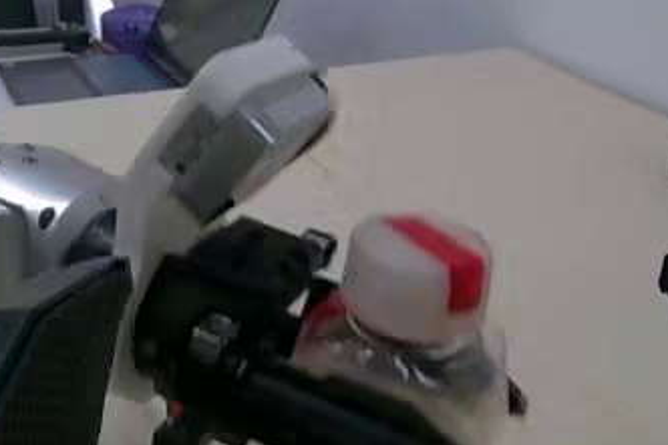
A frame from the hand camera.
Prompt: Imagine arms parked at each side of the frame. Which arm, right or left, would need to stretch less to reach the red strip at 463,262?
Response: Right.

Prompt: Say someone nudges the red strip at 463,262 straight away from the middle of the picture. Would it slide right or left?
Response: Right.

